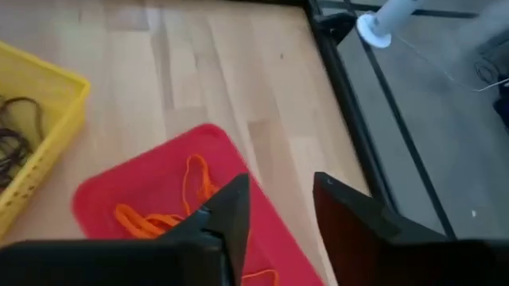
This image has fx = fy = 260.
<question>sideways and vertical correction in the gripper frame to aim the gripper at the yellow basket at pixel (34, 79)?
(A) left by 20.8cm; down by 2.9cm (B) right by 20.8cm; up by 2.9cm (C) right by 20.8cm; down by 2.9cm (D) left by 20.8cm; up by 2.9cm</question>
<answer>D</answer>
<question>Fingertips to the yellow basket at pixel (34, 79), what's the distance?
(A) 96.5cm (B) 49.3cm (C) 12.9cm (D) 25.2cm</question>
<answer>D</answer>
